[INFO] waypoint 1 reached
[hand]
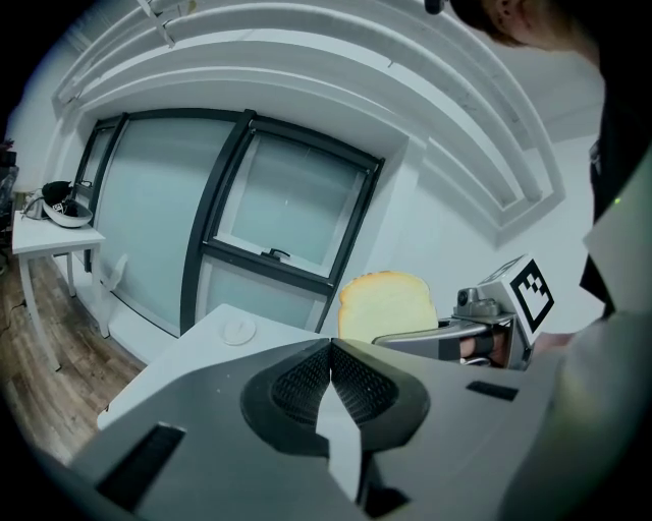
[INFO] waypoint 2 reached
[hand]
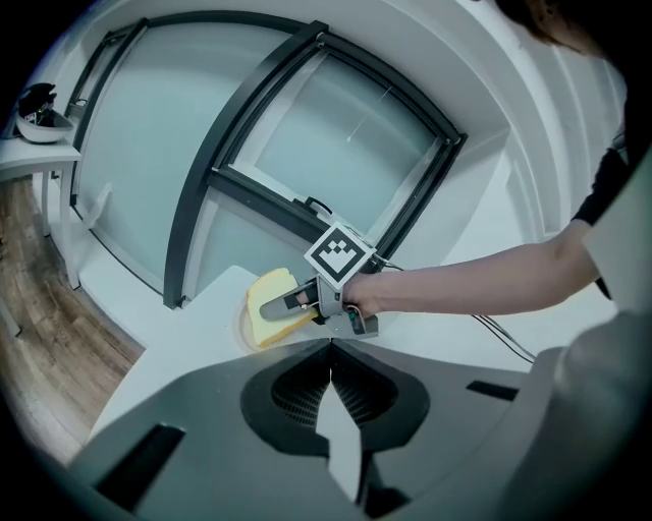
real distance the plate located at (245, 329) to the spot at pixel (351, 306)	18 cm
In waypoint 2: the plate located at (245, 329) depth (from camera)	23 cm
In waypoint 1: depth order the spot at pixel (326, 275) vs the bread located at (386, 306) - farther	the spot at pixel (326, 275)
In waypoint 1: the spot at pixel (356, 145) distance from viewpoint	79 cm
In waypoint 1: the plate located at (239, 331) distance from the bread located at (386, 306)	51 cm
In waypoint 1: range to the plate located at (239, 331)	46 cm
